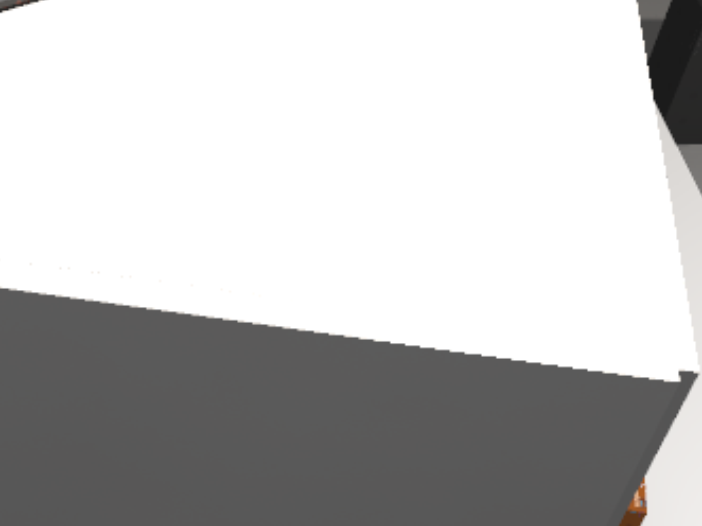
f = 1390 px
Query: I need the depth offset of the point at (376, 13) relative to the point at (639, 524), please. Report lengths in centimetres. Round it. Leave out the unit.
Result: -67
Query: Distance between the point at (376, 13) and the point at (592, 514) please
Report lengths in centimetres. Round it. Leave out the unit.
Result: 10
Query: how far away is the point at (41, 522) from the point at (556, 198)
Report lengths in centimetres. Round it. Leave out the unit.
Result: 11
